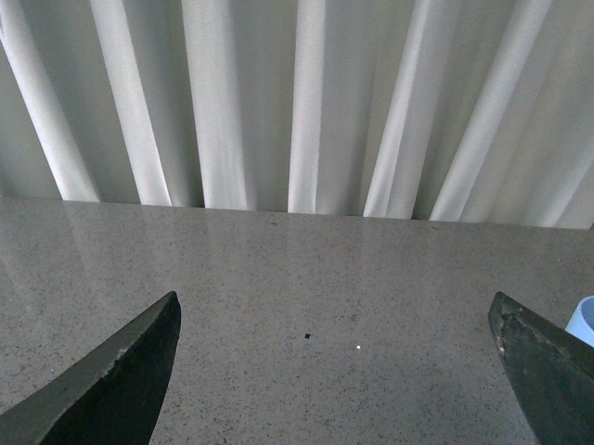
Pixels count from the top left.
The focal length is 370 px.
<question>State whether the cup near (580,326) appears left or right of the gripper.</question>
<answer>Right</answer>
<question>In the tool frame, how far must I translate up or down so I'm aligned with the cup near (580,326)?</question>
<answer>Down 6.4 inches</answer>
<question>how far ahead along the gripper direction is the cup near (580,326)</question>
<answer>6.1 inches</answer>
